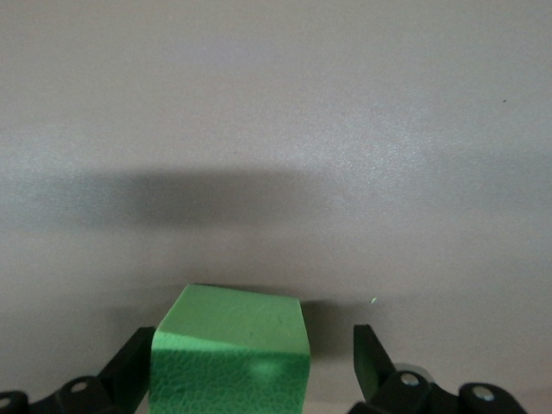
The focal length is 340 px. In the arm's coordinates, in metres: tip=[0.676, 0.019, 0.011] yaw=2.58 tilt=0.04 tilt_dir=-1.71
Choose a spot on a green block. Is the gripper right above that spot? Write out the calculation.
Green block: at (231, 358)
Spot straight below the gripper: (256, 329)
Error right in the picture ≈ -0.006 m
Error up in the picture ≈ 0.008 m, after correcting for the viewing angle (in raw pixels, the point is below the landing spot)
Picture right, in the arm's axes = (cos(yaw), sin(yaw)) = (cos(2.58), sin(2.58)) = (-0.846, 0.533)
Picture up, in the arm's axes = (-sin(yaw), cos(yaw)) = (-0.533, -0.846)
Move = error right × picture right + error up × picture up = -0.006 × (-0.846, 0.533) + 0.008 × (-0.533, -0.846) = (0.001, -0.010) m
Goal = tip + move = (0.676, 0.019) + (0.001, -0.010) = (0.677, 0.009) m
Length of the move = √(0.001² + (-0.010)²) = 0.010 m
Lined up (within 0.02 m)? 0.010 < 0.02, so yes
